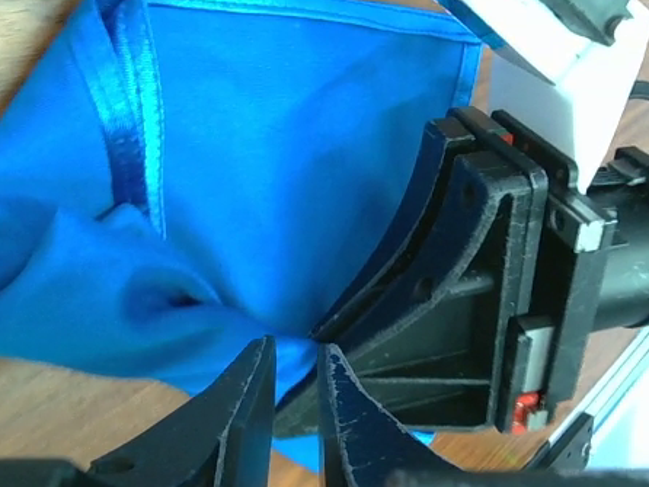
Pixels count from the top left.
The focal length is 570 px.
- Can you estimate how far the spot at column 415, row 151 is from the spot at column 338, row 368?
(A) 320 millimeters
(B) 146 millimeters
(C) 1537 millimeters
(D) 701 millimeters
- B
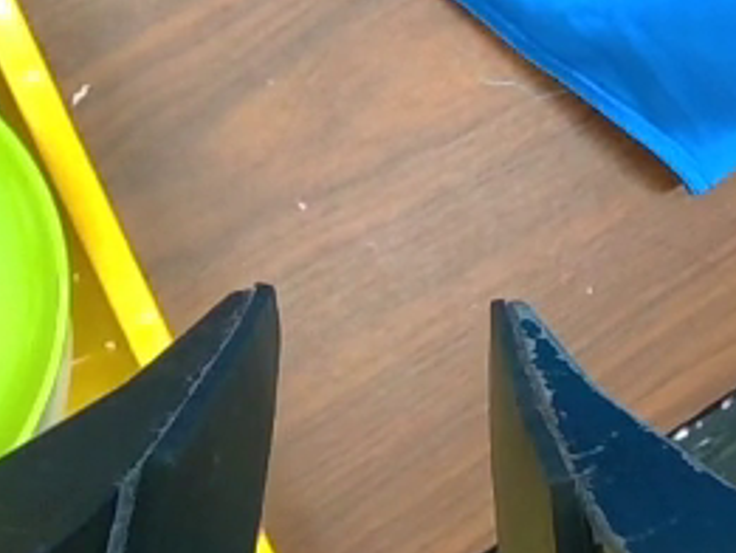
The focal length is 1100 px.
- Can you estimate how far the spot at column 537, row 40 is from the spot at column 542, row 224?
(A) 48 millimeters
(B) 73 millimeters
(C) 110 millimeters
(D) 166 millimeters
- B
